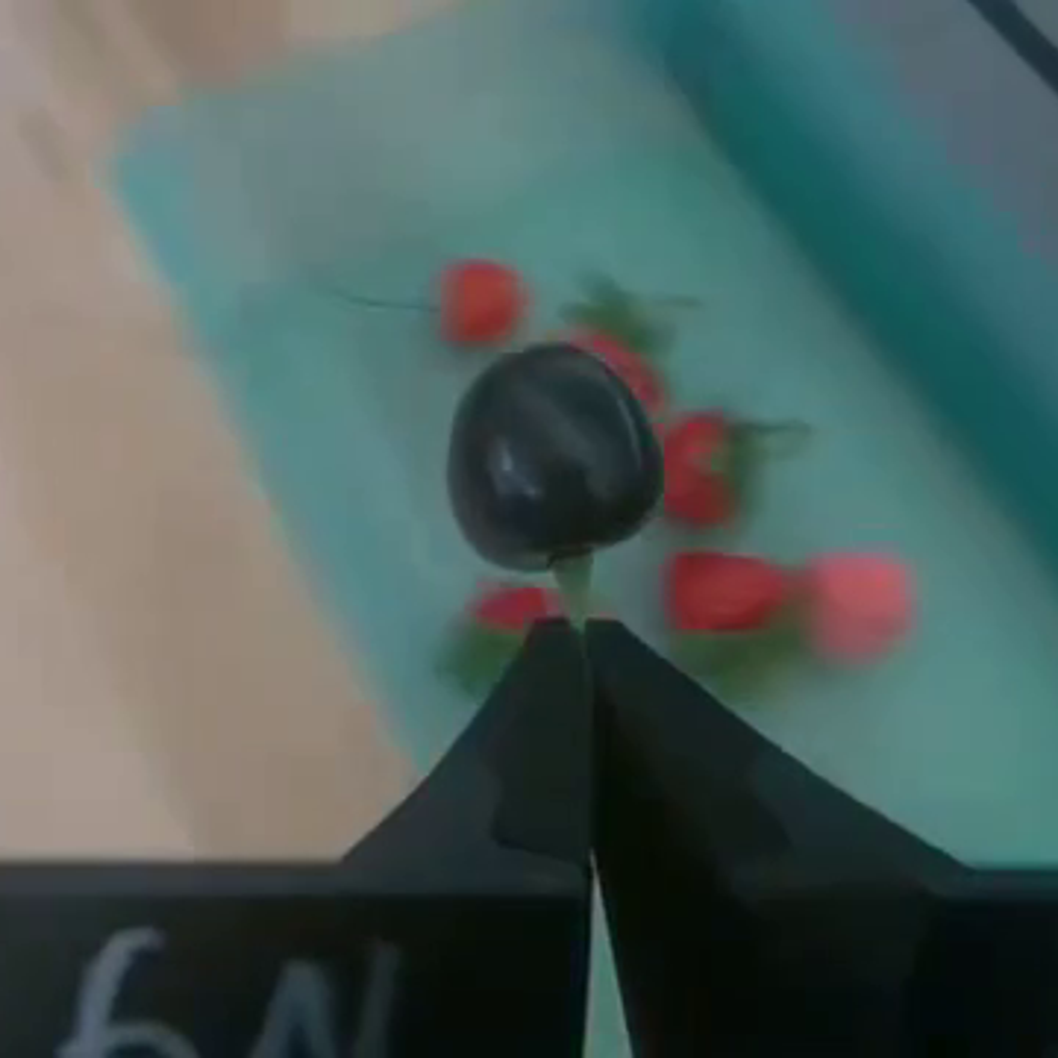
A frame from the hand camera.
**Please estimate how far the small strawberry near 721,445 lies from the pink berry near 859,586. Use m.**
I'd say 0.056 metres.

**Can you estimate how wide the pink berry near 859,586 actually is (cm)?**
3.0 centimetres, roughly.

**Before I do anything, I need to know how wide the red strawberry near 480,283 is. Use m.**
I'd put it at 0.025 metres.

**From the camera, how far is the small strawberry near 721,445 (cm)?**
About 28.2 centimetres.

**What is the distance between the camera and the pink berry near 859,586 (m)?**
The pink berry near 859,586 sits about 0.269 metres away.

